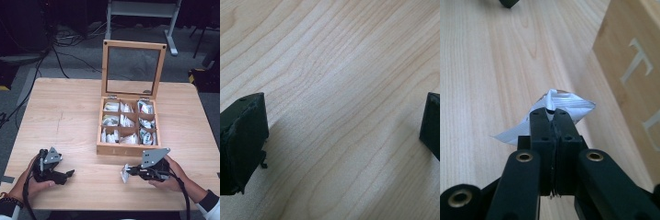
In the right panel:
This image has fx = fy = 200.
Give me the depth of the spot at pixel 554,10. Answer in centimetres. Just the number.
25.1
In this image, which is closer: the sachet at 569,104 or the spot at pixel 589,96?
sachet at 569,104
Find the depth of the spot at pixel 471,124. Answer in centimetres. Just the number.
16.2
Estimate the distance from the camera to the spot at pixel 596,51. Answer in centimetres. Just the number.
21.6
